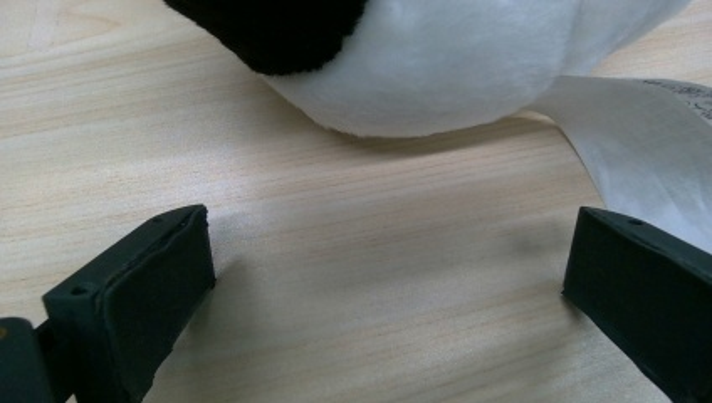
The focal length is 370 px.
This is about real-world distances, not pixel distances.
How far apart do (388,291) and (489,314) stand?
2.6 cm

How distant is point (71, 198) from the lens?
0.108 m

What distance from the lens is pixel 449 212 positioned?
0.106 metres

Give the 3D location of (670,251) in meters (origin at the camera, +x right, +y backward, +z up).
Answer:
(0.054, -0.062, -0.008)

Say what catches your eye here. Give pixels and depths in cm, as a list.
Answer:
- white cloth tag (642, 143): 10.3 cm

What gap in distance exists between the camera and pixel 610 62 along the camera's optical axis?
13.2 cm

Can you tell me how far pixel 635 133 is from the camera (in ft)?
0.337

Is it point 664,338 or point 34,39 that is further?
point 34,39

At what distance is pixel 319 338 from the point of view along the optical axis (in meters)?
0.091

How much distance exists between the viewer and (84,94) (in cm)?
12.6

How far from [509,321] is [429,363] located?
2.4cm

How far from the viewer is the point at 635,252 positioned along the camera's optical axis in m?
0.067

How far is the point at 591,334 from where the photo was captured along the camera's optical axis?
9.1cm

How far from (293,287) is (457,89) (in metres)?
0.063

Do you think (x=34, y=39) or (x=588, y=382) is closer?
(x=588, y=382)

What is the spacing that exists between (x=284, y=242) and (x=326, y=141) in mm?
35

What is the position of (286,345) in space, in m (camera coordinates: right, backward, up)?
(-0.017, -0.090, -0.036)

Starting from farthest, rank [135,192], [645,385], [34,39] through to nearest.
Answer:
[34,39] > [135,192] > [645,385]
